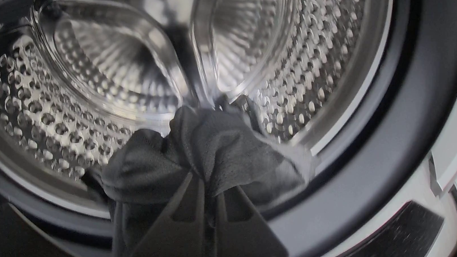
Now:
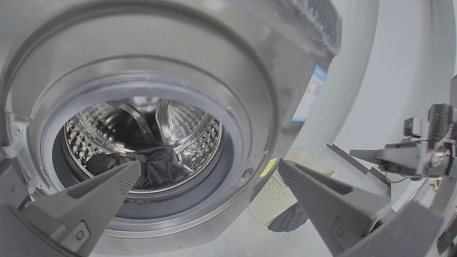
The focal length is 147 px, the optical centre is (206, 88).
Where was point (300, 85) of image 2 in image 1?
out of view
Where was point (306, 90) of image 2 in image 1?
out of view
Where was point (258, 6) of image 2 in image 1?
out of view
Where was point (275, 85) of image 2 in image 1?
out of view
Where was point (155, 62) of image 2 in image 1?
out of view
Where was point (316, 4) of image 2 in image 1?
out of view
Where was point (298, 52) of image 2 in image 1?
out of view
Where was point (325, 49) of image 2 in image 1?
out of view
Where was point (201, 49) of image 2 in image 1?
out of view
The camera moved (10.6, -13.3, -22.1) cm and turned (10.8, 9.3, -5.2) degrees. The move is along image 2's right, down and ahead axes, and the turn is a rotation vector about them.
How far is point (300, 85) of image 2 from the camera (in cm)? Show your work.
In image 1: out of view, so can't triangulate
Depth ≈ 23.3 cm
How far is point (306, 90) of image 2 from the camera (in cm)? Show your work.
In image 1: out of view, so can't triangulate
Depth ≈ 24.7 cm
